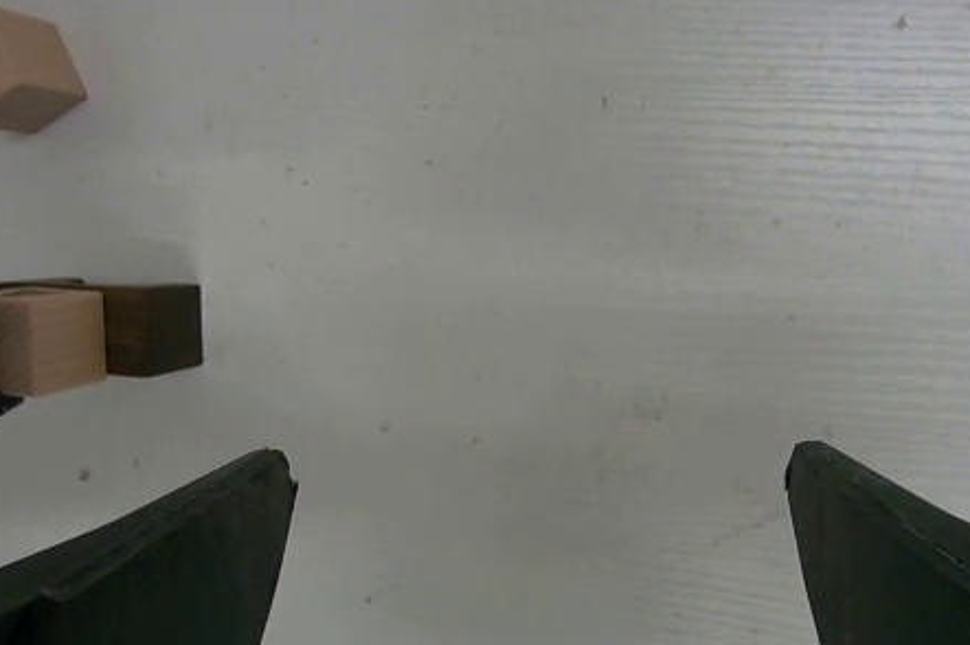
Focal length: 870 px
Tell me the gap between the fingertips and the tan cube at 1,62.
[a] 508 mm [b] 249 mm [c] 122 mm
b
